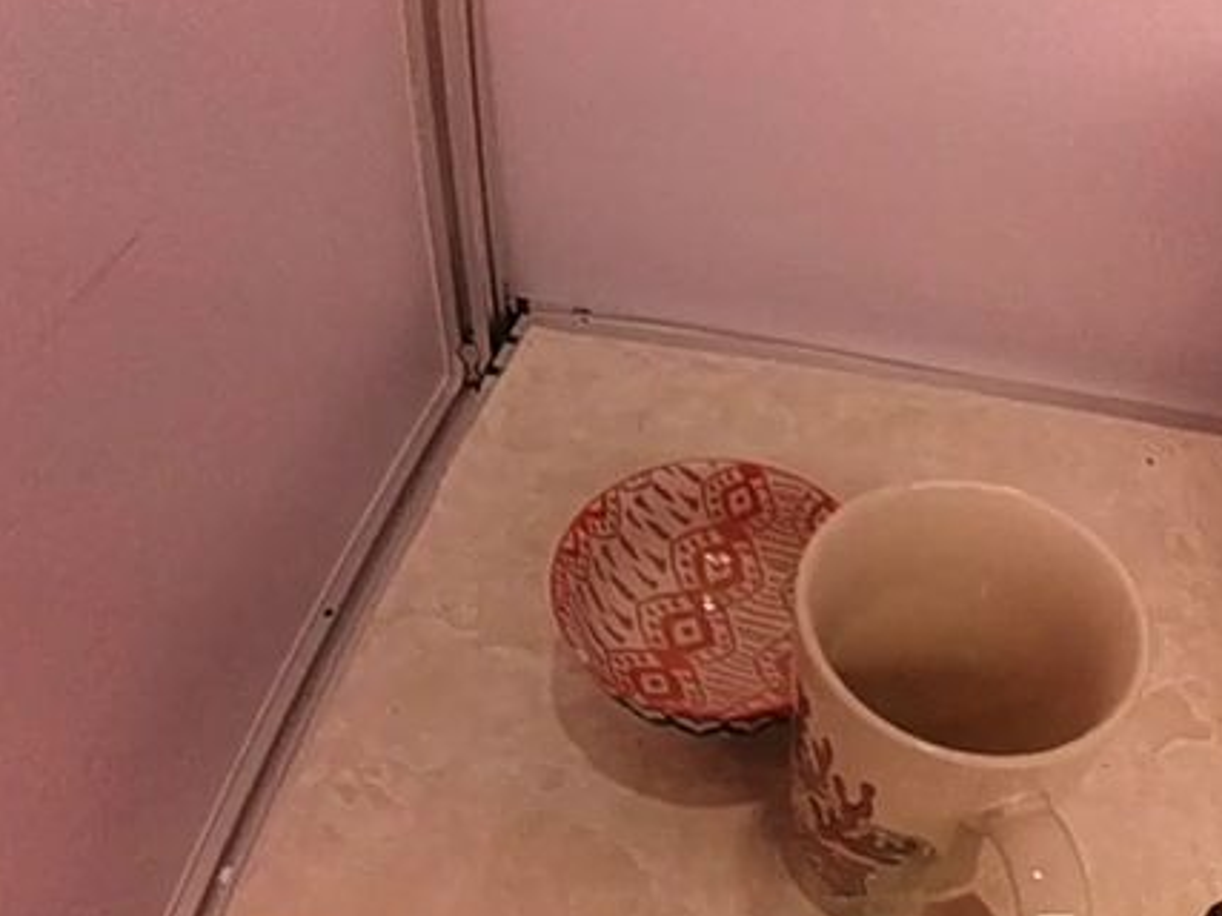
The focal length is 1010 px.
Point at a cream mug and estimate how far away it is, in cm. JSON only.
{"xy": [971, 631], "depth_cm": 30.0}
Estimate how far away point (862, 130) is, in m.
0.477
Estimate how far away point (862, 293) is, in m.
0.544
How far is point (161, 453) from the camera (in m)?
0.315
